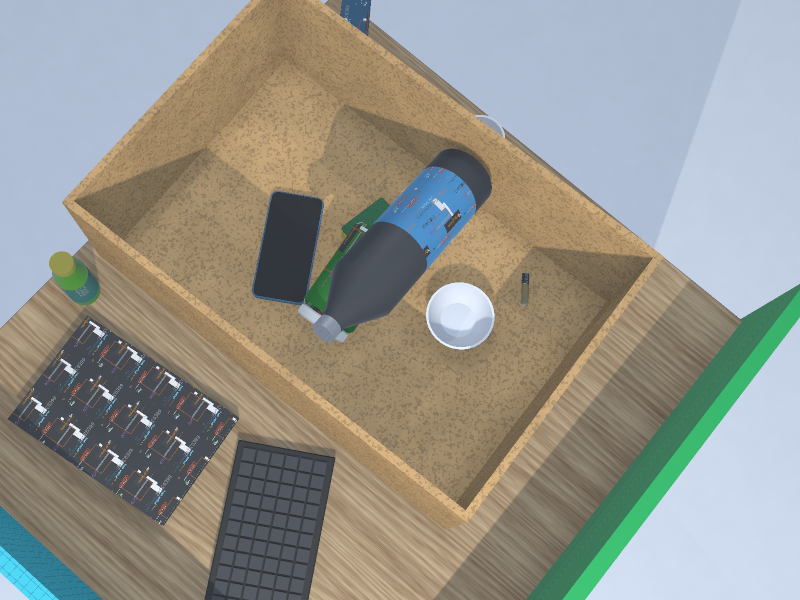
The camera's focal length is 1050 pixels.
Depth estimate for the bottle at (74,278), please.
~1.33 m
Depth of the phone at (288,248) from the viewer?
~1.46 m
Between the bowl at (460,315) and the surface at (402,25), how much farther out is the latter?
~1.12 m
Please report the distance between the lens and the surface at (362,232).
~1.37 m
